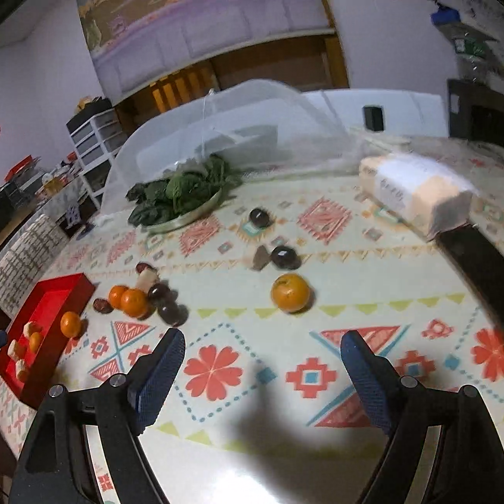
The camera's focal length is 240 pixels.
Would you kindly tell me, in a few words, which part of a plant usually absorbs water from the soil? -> The roots
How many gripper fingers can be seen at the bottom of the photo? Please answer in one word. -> Two
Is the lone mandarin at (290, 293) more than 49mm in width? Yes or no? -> no
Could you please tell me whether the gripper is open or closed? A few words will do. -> It is open
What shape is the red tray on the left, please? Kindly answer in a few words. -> Rectangular, with raised sides
